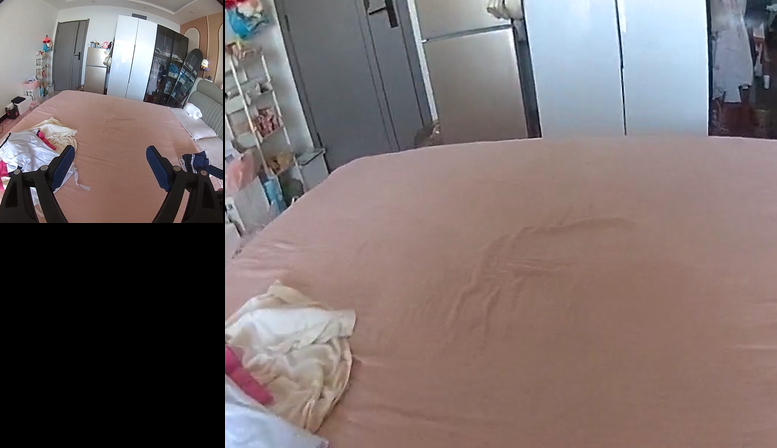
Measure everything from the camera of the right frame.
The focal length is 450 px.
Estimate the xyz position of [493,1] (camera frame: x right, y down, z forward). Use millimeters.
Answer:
(-43, -1038, 1916)

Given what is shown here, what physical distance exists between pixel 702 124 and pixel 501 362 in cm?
173.5

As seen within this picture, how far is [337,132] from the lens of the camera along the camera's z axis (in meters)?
2.940

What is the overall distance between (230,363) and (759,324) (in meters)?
0.784

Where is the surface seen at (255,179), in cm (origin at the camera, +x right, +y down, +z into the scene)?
(-131.2, -29.6, 219.4)

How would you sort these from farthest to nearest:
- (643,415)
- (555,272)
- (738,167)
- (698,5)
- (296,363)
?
(698,5) > (738,167) > (555,272) > (296,363) > (643,415)

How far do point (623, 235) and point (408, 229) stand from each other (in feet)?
1.470

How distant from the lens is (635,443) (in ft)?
1.401

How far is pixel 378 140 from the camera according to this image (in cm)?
289.9

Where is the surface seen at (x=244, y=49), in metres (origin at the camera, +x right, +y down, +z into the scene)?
(-1.498, -1.122, 2.264)

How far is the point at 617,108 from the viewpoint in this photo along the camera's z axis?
1.984m

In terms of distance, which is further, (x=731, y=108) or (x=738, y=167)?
(x=731, y=108)

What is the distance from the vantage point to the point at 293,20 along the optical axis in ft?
8.531

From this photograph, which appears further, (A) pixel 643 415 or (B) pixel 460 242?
(B) pixel 460 242

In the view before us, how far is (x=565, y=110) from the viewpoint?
205.8cm

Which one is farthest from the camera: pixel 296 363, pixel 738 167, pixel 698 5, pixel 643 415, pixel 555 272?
pixel 698 5

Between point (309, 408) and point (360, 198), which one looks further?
point (360, 198)

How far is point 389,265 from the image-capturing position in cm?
84.0

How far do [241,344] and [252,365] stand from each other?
0.072 metres

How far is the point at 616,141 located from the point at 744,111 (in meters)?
1.066

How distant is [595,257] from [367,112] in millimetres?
2446

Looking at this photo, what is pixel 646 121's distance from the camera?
6.468 ft

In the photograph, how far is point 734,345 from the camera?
524mm
